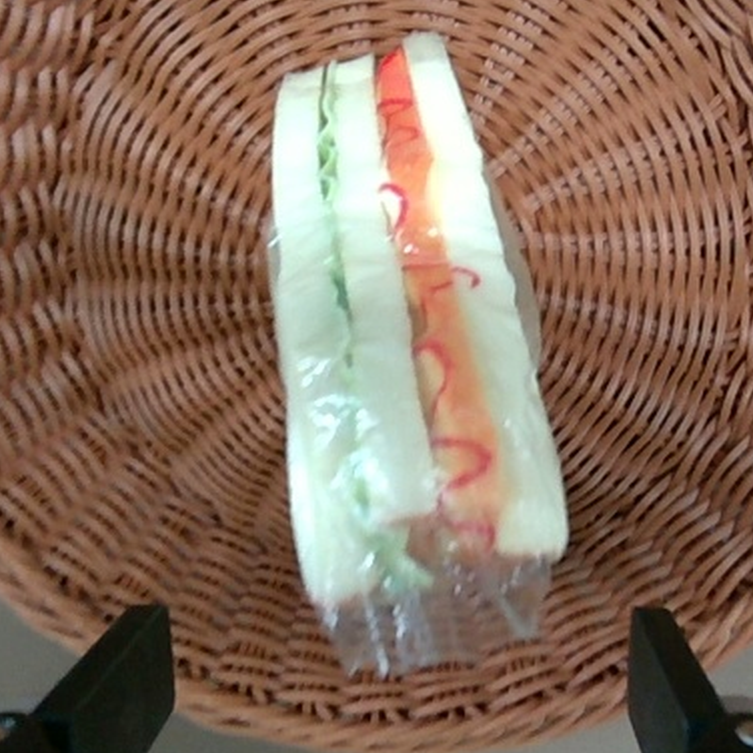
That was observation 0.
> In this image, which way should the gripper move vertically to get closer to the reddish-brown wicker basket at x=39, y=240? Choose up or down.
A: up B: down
A
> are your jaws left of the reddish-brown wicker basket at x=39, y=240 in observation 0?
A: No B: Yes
A
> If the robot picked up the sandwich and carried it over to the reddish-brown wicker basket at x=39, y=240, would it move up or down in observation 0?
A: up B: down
A
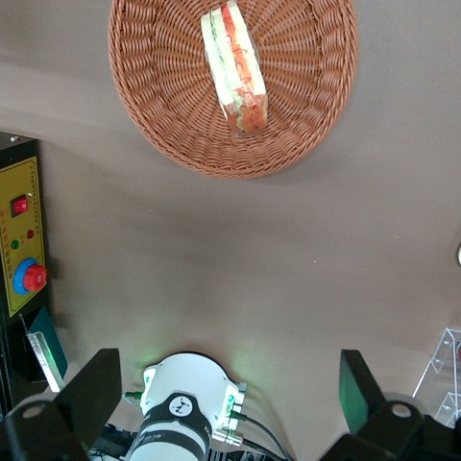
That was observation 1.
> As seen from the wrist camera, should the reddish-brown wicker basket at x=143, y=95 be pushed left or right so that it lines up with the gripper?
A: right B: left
A
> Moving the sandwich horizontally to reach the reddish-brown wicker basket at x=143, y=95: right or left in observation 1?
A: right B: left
B
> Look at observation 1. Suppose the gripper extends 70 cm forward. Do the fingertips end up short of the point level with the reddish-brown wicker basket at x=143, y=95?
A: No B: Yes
A
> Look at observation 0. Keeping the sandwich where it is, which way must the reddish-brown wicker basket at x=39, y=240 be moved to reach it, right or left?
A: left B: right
B
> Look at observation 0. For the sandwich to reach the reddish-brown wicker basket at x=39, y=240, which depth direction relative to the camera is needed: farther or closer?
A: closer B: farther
B
